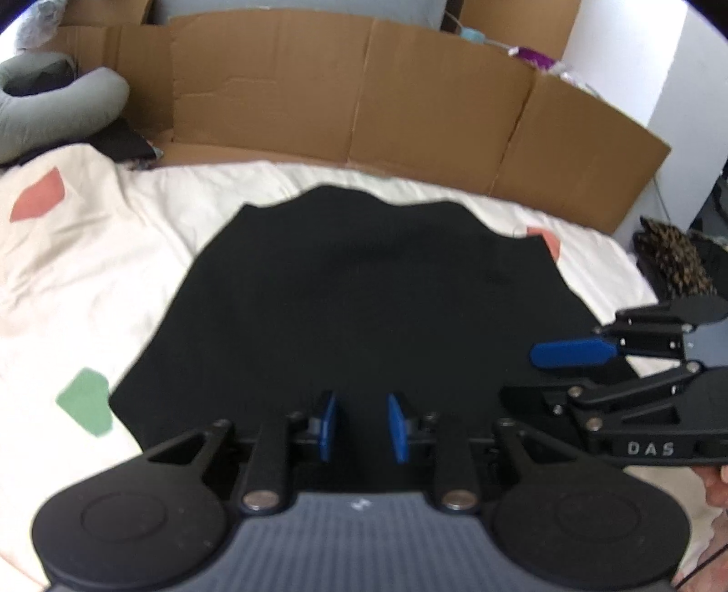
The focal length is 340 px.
Operator: How far is the surface at (242, 188) from where the picture was taken in cm?
Robot: 31.5 cm
Operator: The surface at (486, 316) vs the surface at (579, 181): is the first one farther from the camera?
Robot: no
Operator: Not the pixel distance, the real one: how far is the surface at (194, 182) from the surface at (456, 311) in cm?
Robot: 29.5 cm
Operator: Compare the depth of the surface at (456, 311) and the surface at (118, 195); which is closer to the camera?
Robot: the surface at (456, 311)
Operator: Is the surface at (521, 163) or is the surface at (194, 182) the farther one from the camera?
Robot: the surface at (521, 163)
